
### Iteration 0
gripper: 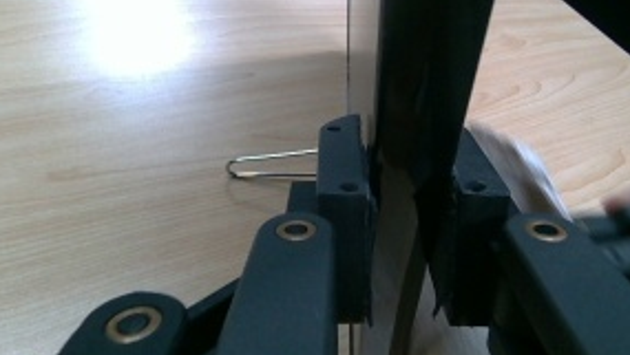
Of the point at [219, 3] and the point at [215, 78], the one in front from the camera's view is the point at [215, 78].
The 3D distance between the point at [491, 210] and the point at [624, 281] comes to 0.021 m.

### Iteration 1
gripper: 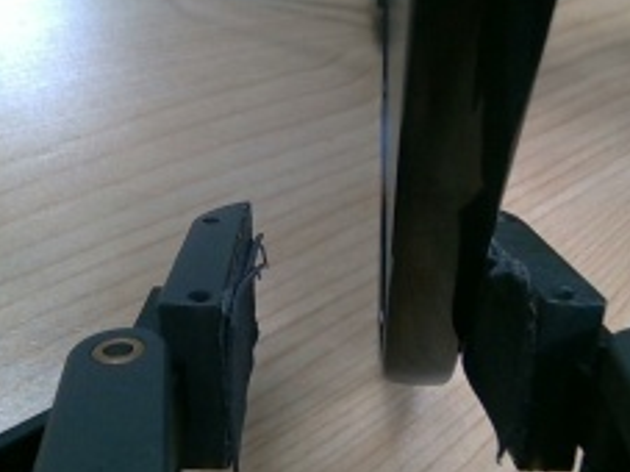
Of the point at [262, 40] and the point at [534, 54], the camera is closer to the point at [534, 54].
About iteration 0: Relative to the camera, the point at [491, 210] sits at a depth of 0.077 m.
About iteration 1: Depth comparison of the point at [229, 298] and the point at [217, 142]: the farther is the point at [217, 142].
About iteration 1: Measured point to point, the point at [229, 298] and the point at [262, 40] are 0.132 m apart.
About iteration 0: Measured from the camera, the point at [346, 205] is 0.078 m away.
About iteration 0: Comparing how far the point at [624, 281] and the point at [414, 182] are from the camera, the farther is the point at [414, 182].
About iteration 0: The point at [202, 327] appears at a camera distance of 0.068 m.
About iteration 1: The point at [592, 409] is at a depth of 0.075 m.
